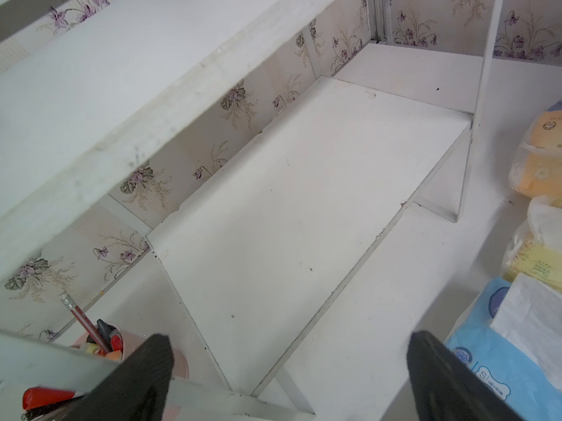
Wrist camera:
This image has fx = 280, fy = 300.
Q: Could you estimate how far the blue pack @ column 560, row 415 is from the fingertips of the gripper, in meters?
A: 0.245m
